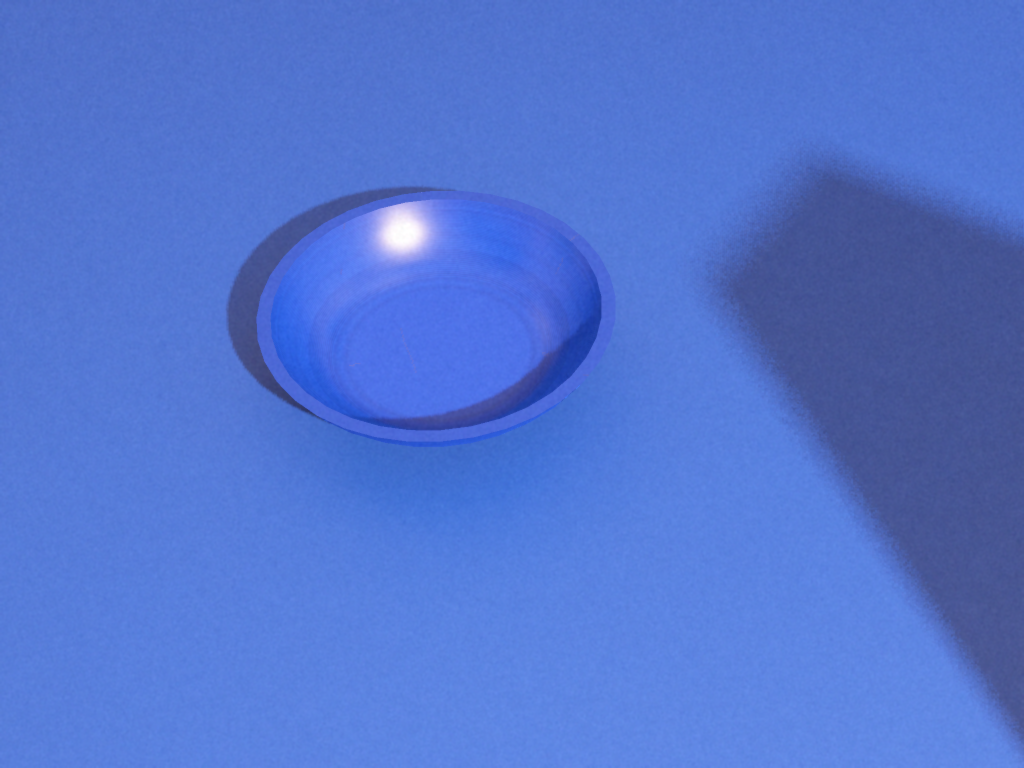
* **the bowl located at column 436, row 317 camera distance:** 385 mm
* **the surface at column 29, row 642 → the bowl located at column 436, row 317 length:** 113 mm
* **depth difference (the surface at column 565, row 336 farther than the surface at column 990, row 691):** 57 mm
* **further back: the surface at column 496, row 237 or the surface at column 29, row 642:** the surface at column 496, row 237
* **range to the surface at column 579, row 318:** 373 mm
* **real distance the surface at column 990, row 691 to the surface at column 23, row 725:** 180 mm
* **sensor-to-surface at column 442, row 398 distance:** 368 mm
